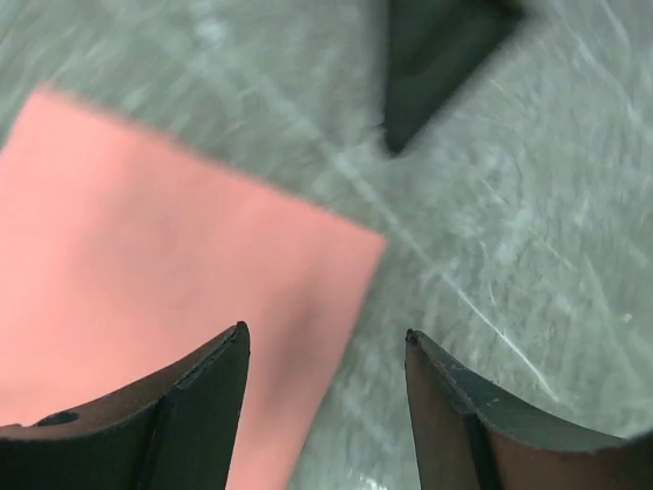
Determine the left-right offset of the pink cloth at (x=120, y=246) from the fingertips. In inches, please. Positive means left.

5.3

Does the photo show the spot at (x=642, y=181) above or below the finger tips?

above

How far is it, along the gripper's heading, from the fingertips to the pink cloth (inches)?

4.5

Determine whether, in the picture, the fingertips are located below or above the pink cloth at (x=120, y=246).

below

